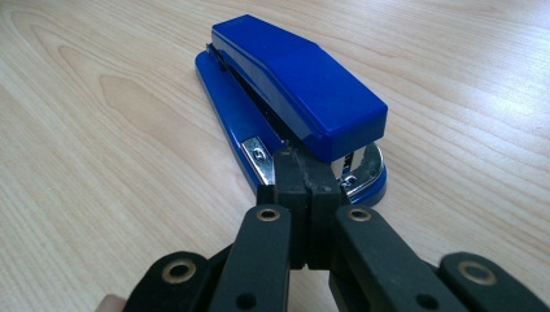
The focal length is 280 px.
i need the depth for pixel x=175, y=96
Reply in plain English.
From the lens, pixel x=175, y=96 is about 17.5 centimeters away.

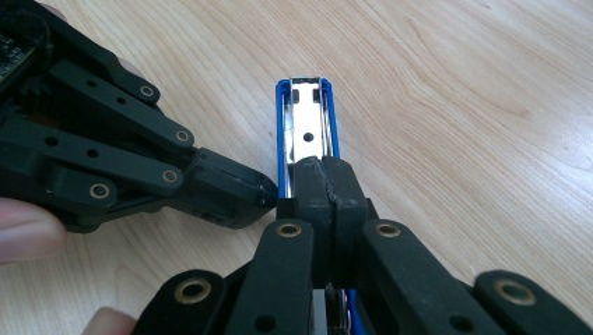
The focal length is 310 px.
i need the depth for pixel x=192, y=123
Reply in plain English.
From the lens, pixel x=192, y=123 is about 17.1 centimeters away.

